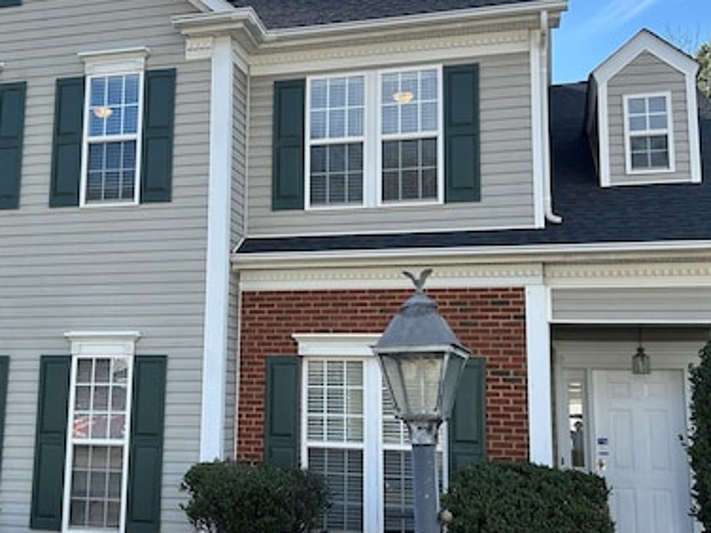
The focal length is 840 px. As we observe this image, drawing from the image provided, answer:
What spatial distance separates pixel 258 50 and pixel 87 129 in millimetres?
2258

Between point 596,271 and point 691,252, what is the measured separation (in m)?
0.89

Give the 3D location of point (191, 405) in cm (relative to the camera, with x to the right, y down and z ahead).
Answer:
(-178, 151, 897)

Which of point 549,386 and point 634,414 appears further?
point 634,414

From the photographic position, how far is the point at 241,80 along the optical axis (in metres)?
9.87

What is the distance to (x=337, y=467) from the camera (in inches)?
354

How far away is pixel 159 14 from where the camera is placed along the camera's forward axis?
9752 millimetres

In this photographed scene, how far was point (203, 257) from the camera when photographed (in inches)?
362

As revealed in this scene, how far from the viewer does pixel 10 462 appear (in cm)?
926

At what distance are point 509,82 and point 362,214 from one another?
2.18 metres

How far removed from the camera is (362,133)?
382 inches

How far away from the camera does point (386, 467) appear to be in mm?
8858

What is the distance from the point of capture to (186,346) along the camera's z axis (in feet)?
29.8

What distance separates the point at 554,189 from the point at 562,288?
1458mm

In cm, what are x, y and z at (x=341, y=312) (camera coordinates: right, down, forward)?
(-16, 51, 921)

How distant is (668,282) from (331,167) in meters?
3.79

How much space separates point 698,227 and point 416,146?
3007 millimetres

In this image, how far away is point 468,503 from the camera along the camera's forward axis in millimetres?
7072

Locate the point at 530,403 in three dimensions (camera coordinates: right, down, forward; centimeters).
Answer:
(173, 137, 862)
